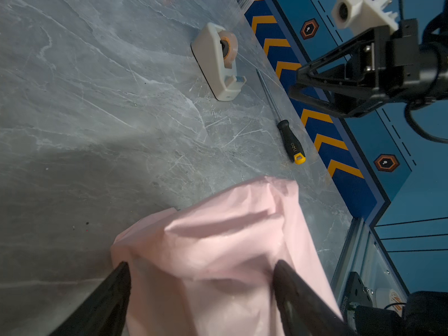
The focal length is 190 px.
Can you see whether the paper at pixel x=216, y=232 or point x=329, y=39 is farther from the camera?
point x=329, y=39
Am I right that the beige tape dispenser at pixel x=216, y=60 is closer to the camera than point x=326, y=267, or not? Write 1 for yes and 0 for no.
1
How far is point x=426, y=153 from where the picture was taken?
495 millimetres
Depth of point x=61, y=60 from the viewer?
180 millimetres
